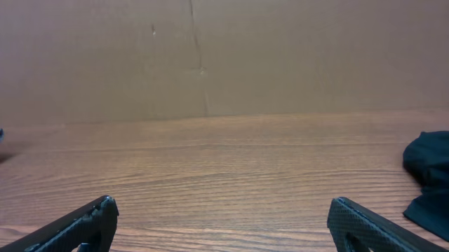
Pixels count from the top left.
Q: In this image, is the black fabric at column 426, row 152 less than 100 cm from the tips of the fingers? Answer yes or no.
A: yes
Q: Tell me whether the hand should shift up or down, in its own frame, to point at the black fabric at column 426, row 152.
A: down
